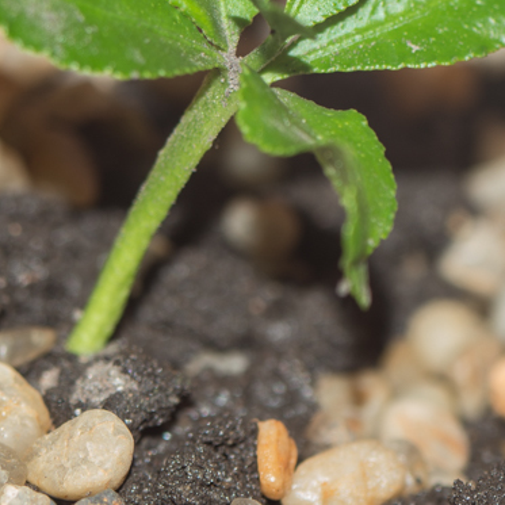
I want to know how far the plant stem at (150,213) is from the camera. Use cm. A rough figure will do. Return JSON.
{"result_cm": 10}
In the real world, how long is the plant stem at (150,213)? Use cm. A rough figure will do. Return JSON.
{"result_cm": 2}
